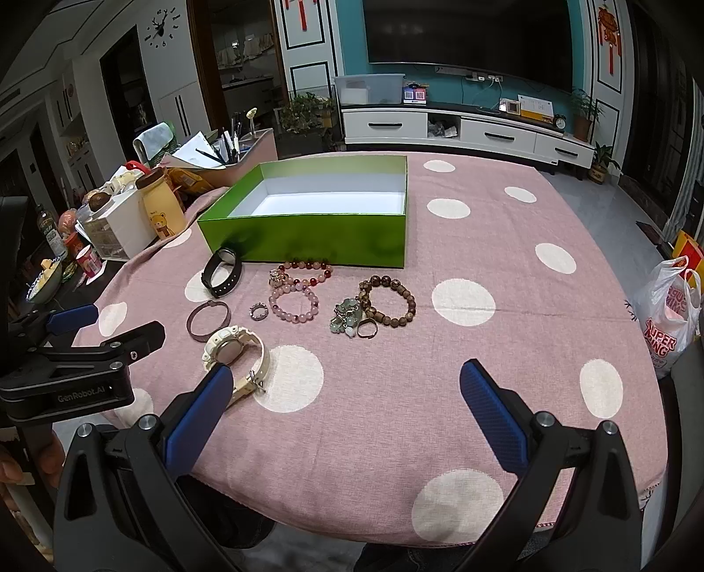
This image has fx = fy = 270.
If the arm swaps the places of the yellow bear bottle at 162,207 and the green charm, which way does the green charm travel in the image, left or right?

left

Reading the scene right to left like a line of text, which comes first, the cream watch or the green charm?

the green charm

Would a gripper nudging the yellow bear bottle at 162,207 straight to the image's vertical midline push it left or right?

right

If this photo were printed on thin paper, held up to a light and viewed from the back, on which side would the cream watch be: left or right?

right

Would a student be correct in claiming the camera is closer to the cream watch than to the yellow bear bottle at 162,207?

yes

